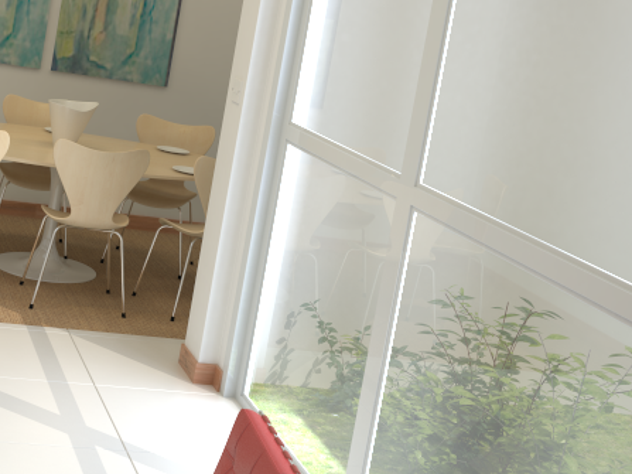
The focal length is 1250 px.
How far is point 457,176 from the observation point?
4.01m

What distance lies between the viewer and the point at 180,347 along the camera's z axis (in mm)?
6307

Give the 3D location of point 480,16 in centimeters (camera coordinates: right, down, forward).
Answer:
(51, -69, 396)

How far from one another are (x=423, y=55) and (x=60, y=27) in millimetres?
4567

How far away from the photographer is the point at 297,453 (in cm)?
503

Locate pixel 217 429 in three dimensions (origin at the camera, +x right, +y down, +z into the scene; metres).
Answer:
(-0.42, 0.79, 5.31)

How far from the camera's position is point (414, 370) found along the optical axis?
4.17 m

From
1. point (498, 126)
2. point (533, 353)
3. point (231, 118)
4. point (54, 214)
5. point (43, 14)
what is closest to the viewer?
point (533, 353)

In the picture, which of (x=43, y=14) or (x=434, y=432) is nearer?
(x=434, y=432)

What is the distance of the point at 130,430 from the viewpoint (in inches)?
200

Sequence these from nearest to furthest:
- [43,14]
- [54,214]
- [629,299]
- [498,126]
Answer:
[629,299], [498,126], [54,214], [43,14]

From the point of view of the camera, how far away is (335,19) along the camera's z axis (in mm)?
5075

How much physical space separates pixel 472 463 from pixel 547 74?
1.14 metres

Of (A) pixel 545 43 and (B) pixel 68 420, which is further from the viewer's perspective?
(B) pixel 68 420

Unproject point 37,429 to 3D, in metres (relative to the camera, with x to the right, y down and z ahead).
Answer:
(-1.08, 0.75, 4.90)

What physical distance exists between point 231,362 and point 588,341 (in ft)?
8.62

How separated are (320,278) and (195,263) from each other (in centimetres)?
327

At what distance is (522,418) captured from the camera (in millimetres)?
3566

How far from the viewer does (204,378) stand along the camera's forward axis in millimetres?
5825

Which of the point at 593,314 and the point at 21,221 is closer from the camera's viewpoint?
the point at 593,314

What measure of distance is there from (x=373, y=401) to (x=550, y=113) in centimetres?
132

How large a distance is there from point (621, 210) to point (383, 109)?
1486 millimetres

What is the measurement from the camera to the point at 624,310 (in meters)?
3.16
